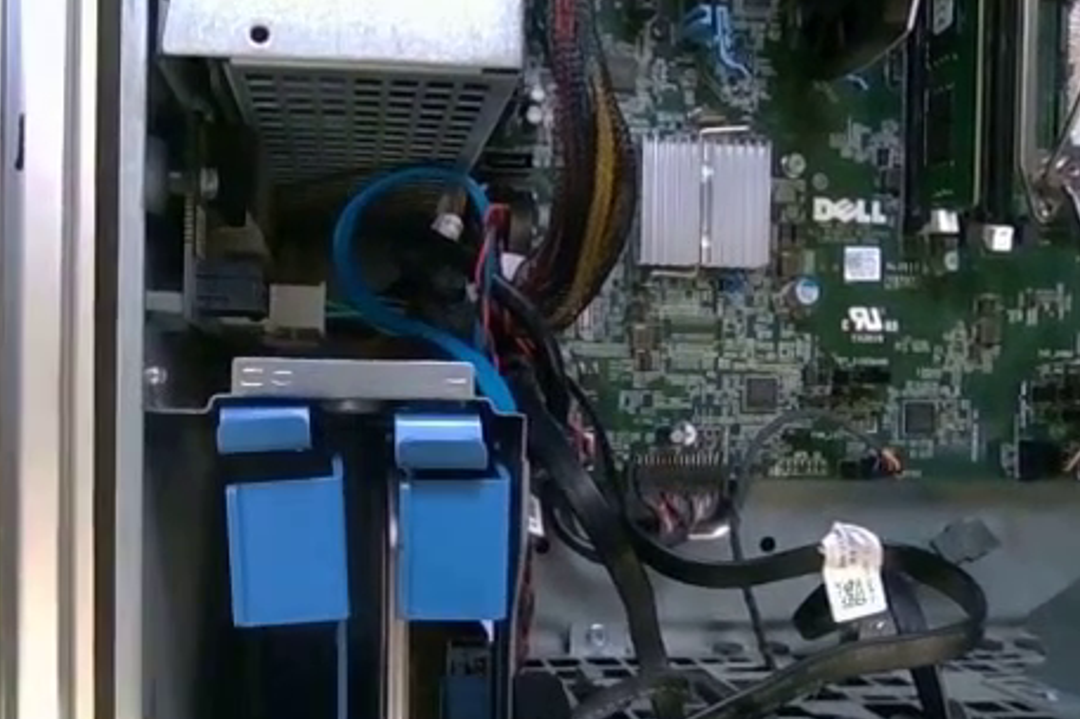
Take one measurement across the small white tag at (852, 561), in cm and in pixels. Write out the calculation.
True span ≈ 2.1 cm
Opposite edges: (849, 527), (858, 619)
Apparent span = √((858 - 849)² + (619 - 527)²) = 92 px
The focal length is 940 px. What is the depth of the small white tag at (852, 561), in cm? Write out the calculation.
Distance from the camera = focal length × true span / apparent span = 940 × 2.1 / 92 = 21.5 cm
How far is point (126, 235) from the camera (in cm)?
15.3
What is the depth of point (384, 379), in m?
0.17
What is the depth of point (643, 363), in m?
0.31
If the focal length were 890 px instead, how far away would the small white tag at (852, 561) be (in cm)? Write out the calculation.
Distance from the camera = focal length × true span / apparent span = 890 × 2.1 / 92 = 20.3 cm
